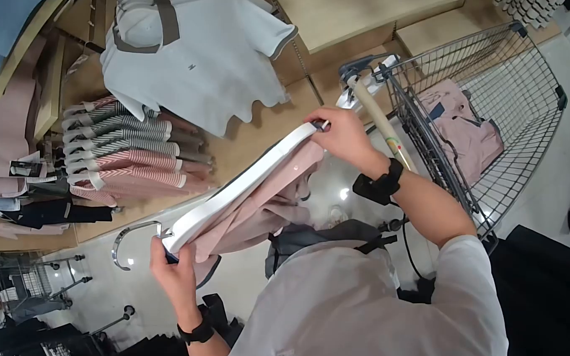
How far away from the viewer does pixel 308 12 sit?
62.9 centimetres

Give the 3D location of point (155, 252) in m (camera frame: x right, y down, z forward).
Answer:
(-0.189, 0.115, 0.338)

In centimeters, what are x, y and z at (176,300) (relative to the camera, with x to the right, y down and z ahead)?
(-15.8, 19.0, 33.3)

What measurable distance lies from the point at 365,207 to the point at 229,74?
1012mm

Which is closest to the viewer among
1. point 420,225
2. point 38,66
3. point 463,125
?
point 420,225

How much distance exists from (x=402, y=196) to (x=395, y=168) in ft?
0.16

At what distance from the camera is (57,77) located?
0.43 meters

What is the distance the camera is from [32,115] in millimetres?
408

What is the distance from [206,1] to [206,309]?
64.9 cm

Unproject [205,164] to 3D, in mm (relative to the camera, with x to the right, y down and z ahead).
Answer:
(-411, -66, 1297)

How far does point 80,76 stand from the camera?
689 mm

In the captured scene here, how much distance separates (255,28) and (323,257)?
57.0 cm

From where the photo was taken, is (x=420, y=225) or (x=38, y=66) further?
(x=38, y=66)

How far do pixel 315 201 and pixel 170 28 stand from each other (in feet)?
4.03

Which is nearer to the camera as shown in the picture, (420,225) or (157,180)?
(420,225)

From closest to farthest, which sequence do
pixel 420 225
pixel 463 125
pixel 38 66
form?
pixel 420 225
pixel 38 66
pixel 463 125

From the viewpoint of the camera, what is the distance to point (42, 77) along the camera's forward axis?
43.4 centimetres

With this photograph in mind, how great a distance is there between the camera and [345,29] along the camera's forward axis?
1.930 feet

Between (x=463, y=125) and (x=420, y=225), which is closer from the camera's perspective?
(x=420, y=225)

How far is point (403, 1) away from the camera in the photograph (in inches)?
21.18

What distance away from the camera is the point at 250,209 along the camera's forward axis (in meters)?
0.46

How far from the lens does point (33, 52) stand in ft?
1.22

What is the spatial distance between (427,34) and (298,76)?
0.80m
